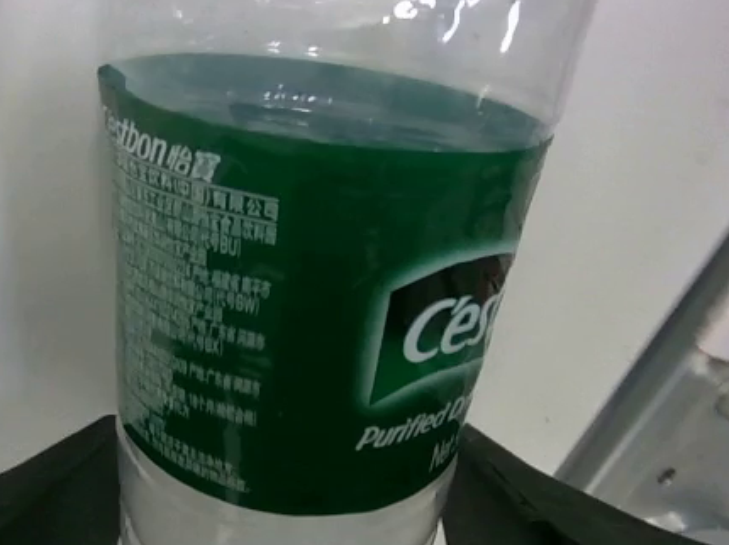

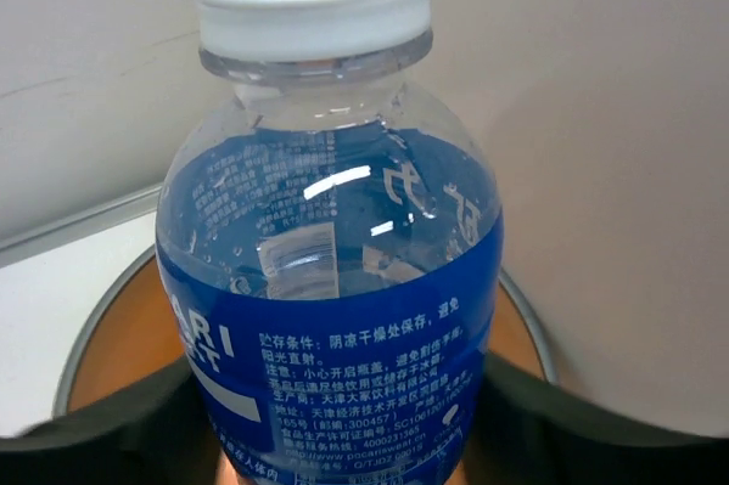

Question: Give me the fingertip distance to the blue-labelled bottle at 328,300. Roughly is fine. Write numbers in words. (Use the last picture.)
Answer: seven centimetres

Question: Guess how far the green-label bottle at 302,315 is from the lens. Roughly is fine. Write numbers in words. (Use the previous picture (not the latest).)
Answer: nine centimetres

